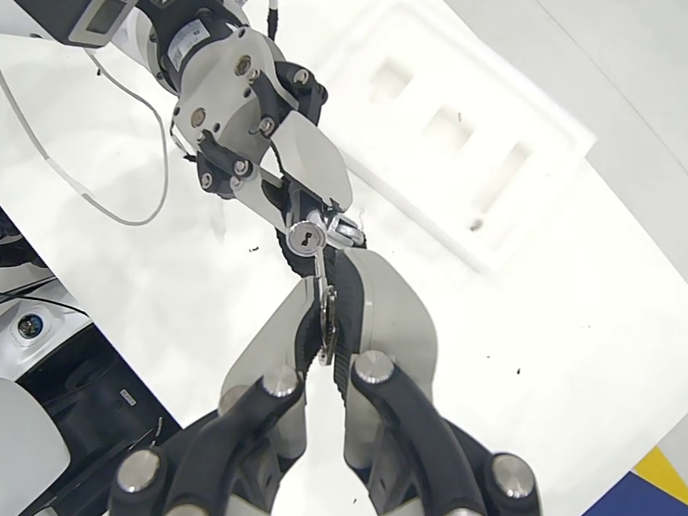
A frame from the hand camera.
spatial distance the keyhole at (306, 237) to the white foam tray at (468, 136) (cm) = 35
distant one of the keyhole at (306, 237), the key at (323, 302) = keyhole
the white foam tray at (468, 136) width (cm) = 22
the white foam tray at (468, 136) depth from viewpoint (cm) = 44
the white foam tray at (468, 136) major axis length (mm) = 325
